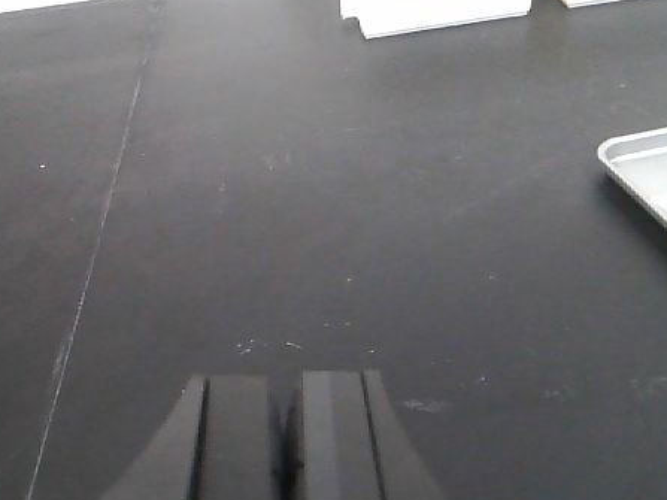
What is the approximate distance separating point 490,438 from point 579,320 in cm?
7.2

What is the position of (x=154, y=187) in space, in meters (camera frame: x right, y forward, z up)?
(-0.105, 0.424, 0.037)

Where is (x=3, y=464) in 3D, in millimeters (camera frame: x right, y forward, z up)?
(-123, 270, -81)

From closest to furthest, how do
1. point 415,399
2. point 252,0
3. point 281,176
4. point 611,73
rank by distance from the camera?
point 415,399
point 281,176
point 611,73
point 252,0

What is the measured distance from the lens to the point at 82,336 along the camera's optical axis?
0.325 m

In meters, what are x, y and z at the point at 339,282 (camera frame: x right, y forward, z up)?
(0.003, 0.339, -0.015)

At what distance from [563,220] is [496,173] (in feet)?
0.173

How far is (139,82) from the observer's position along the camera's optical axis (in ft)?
1.814

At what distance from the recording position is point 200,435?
0.310ft

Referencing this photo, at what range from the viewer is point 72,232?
0.395m

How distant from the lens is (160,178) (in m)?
0.431

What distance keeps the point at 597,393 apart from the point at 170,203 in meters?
0.241

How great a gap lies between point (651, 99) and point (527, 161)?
10.1 cm

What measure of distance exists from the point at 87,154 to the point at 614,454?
35.3 centimetres

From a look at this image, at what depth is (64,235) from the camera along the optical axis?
1.287 ft

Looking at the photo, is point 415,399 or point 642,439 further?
point 415,399

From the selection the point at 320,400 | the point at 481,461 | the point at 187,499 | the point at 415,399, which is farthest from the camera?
the point at 415,399

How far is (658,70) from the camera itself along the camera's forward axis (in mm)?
478

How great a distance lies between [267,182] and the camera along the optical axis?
16.39 inches

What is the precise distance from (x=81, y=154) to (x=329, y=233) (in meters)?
0.195

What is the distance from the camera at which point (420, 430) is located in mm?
269

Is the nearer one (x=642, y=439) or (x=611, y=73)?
(x=642, y=439)

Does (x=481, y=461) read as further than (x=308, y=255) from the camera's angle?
No
